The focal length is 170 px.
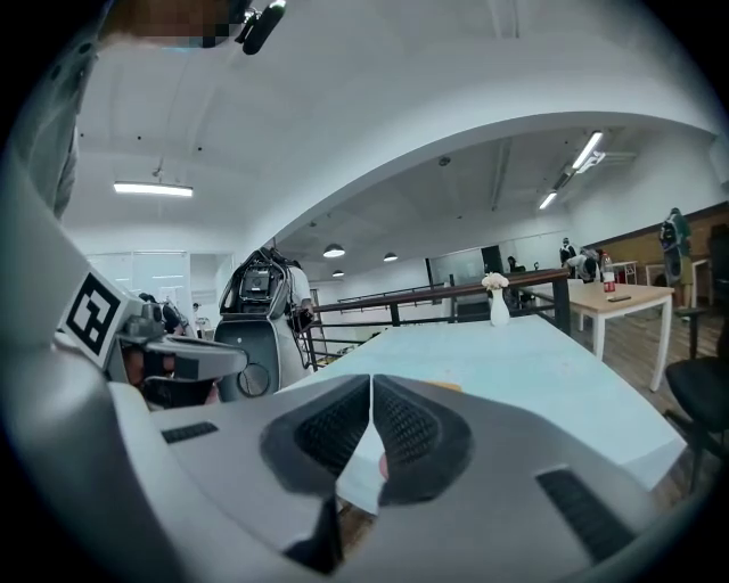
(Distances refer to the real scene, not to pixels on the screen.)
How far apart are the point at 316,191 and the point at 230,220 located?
8.899 feet

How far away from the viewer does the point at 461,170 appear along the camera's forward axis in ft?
10.441

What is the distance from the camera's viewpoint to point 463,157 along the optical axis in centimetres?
278.2

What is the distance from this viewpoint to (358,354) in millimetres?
824

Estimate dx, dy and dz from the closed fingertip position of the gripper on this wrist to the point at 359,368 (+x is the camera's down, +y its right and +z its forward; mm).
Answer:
(258, -43, 555)

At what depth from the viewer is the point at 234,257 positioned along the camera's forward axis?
10.101 ft

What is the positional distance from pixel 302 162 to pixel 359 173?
46.59 inches

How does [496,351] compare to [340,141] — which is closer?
[496,351]

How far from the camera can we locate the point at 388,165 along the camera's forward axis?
1322 millimetres

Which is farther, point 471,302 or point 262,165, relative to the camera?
point 471,302

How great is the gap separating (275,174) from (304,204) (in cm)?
128.2

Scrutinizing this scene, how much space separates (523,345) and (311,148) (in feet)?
9.358

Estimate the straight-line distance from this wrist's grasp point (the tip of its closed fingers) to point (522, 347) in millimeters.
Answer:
705

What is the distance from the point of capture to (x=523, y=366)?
395 mm

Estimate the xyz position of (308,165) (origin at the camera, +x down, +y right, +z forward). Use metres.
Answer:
(-1.650, -0.833, 1.885)

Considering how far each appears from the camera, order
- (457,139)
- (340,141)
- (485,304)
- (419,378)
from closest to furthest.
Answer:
(419,378)
(457,139)
(340,141)
(485,304)

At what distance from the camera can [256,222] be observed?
2779 millimetres

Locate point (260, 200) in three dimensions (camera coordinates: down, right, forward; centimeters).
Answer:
(-170.8, -209.8, 269.2)

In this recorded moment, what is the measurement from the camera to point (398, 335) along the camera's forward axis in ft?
3.474

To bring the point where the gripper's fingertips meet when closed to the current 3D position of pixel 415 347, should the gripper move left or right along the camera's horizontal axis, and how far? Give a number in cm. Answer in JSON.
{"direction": "right", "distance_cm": 21.4}

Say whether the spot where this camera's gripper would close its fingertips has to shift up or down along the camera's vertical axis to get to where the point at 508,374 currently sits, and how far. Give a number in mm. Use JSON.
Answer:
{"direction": "down", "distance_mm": 184}

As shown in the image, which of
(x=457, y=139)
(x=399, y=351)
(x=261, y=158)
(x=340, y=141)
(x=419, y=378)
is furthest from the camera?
(x=261, y=158)

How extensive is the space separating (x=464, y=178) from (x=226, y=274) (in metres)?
6.226

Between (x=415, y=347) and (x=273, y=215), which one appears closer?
(x=415, y=347)

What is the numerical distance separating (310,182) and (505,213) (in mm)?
6091

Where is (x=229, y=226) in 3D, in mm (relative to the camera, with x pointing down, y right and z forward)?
(-1419, -3074, 2968)

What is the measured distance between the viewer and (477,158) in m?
2.766
